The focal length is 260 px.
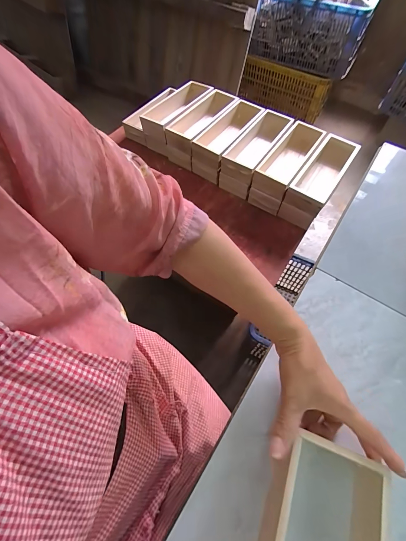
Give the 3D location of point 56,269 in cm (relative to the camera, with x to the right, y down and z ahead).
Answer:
(-9.4, -0.1, 17.2)

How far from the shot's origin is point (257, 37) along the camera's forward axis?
1465mm

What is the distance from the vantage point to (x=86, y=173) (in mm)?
188

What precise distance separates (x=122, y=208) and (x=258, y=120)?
821mm

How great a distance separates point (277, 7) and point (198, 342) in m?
1.743

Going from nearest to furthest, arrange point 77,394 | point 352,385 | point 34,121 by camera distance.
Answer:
point 34,121 → point 77,394 → point 352,385

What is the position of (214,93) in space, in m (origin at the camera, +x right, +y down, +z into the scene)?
(0.043, -0.635, 0.886)

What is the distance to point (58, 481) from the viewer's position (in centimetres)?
16.7

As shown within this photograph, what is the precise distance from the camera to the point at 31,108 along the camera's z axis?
0.485 feet

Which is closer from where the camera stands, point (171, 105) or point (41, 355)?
point (41, 355)

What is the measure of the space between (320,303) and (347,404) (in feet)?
0.532

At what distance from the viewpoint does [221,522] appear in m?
0.309

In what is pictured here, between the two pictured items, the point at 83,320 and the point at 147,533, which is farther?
the point at 147,533

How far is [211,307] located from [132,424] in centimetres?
74.9

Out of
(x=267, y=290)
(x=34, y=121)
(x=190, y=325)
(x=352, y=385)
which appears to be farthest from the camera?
(x=190, y=325)

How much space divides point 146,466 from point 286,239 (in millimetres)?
622

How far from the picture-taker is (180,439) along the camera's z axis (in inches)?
15.90

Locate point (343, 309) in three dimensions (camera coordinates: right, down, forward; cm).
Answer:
(22.4, 6.0, 41.1)

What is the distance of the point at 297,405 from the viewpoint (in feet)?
0.939

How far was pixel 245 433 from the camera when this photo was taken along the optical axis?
1.127 feet

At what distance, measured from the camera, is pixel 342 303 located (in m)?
0.416

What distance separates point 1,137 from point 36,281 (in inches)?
3.15
